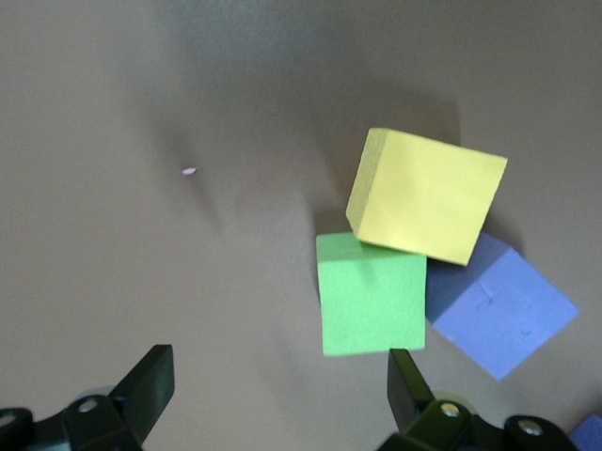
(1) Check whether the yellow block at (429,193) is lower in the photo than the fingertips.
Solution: no
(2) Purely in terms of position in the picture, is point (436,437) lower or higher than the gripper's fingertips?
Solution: lower
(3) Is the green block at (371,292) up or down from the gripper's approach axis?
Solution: up
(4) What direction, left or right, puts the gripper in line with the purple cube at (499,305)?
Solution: right
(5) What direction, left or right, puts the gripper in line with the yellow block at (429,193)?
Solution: right
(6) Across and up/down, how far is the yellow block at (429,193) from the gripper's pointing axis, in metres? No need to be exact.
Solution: right 0.08 m; up 0.08 m
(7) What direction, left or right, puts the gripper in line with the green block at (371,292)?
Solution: right
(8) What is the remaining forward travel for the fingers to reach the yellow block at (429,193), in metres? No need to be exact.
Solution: roughly 0.04 m
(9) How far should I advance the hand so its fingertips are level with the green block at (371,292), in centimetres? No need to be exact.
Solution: roughly 5 cm
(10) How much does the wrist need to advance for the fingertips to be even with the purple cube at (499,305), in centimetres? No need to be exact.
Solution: roughly 4 cm
